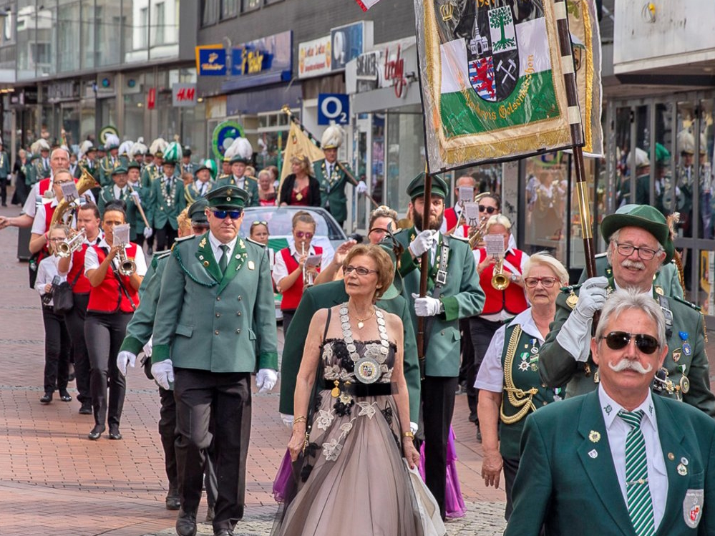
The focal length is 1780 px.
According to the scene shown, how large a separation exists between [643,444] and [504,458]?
13.7 ft

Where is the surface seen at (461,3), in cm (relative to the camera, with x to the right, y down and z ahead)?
(46, -116, 781)

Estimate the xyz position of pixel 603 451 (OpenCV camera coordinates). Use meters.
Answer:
(0.58, 0.43, 4.22)

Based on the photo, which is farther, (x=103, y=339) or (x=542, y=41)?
(x=103, y=339)

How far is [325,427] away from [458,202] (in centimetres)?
760

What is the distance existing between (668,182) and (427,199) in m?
14.8

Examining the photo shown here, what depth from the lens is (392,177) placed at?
3455 centimetres

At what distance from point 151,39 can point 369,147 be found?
68.5 feet

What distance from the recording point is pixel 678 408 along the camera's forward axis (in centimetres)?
432

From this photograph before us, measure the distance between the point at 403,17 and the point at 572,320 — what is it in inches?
1139

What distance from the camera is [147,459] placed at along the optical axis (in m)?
12.3

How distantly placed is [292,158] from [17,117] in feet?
177

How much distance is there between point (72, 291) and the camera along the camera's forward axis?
13.5 metres

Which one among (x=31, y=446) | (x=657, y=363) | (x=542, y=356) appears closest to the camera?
(x=657, y=363)

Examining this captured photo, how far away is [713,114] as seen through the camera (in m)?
20.7

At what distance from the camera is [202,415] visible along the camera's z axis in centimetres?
934

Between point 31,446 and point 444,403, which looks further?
point 31,446

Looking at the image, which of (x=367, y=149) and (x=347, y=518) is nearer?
(x=347, y=518)

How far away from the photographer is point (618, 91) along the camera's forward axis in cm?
2305

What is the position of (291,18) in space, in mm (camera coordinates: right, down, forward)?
(-1579, -5974, 42564)

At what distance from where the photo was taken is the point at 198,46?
49.8 metres

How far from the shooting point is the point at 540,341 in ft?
25.3

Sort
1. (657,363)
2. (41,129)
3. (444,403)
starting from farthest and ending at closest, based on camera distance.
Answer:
(41,129), (444,403), (657,363)
